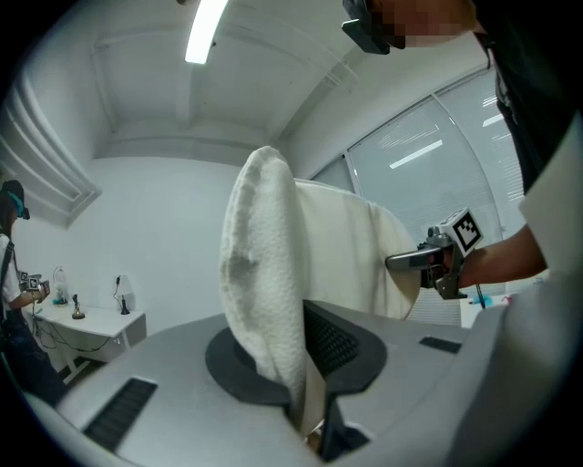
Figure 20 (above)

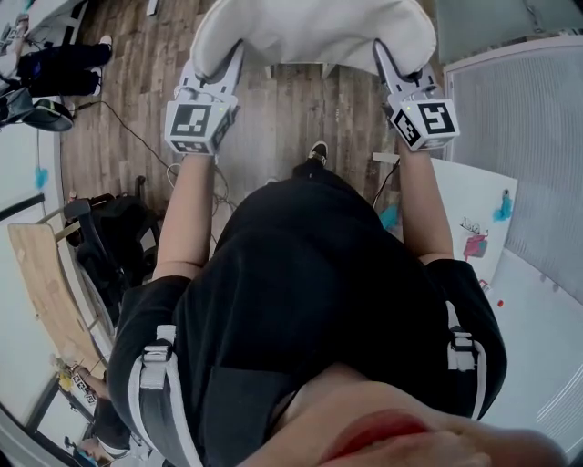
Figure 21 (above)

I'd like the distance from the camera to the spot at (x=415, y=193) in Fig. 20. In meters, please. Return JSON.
{"estimate_m": 0.91}
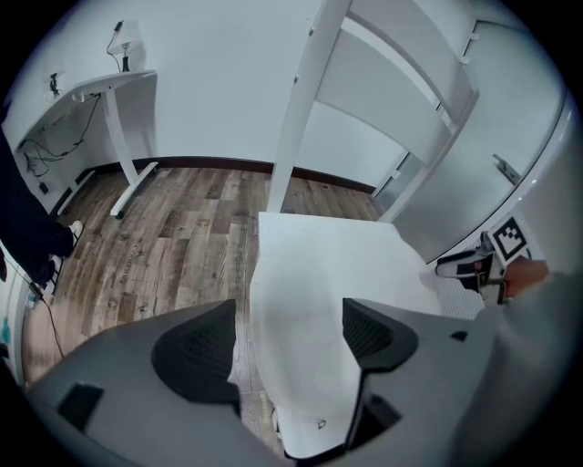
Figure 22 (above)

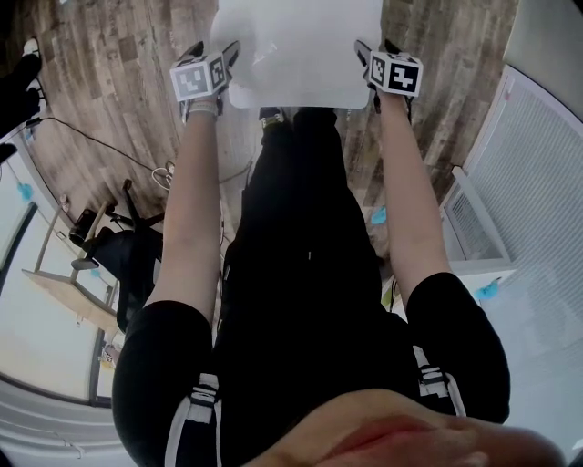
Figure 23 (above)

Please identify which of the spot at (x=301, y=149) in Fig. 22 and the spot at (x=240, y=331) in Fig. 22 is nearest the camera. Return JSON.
{"estimate": "spot at (x=240, y=331) in Fig. 22"}
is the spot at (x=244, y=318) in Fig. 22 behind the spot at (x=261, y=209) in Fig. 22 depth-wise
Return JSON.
{"estimate": false}
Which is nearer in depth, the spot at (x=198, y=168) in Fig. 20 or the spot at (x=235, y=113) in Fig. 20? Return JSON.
{"estimate": "spot at (x=198, y=168) in Fig. 20"}
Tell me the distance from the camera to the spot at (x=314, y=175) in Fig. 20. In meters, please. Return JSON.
{"estimate_m": 1.94}
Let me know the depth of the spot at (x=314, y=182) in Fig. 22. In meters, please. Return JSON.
{"estimate_m": 1.27}
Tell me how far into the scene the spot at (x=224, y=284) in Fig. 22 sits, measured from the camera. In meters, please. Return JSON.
{"estimate_m": 0.56}
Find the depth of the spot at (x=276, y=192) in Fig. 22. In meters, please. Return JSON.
{"estimate_m": 0.23}
